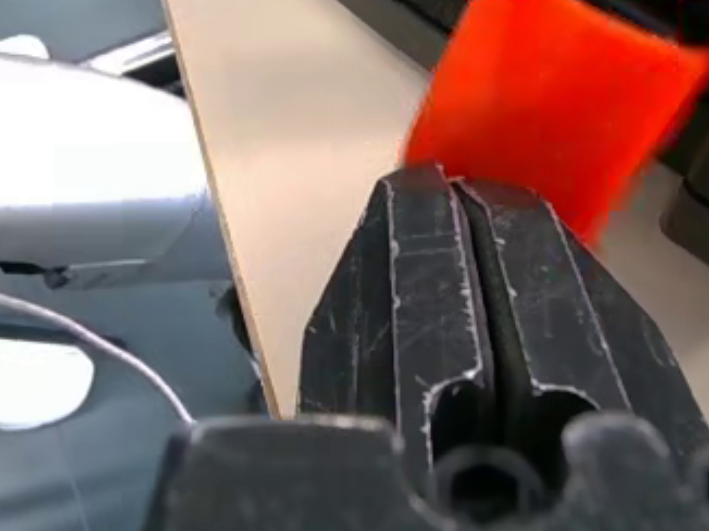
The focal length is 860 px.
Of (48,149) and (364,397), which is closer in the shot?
(364,397)

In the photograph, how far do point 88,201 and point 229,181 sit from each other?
209 millimetres

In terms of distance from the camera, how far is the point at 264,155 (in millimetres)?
165

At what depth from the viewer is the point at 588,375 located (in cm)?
6.3

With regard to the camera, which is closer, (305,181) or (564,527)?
(564,527)

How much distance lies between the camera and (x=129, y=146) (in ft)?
1.24

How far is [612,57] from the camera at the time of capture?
3.50 inches

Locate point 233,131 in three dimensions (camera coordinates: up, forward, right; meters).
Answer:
(0.026, 0.168, -0.023)

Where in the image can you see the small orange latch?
[557, 92]

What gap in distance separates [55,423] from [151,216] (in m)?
0.70

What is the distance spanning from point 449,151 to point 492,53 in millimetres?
14

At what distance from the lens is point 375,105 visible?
0.543 feet

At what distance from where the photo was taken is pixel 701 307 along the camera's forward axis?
0.466ft

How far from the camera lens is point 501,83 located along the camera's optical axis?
0.315ft

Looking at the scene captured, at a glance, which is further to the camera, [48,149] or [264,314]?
[48,149]

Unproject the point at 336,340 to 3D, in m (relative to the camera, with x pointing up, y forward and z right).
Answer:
(-0.006, 0.070, -0.001)

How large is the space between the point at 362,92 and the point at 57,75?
0.23 m

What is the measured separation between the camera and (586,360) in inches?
2.51
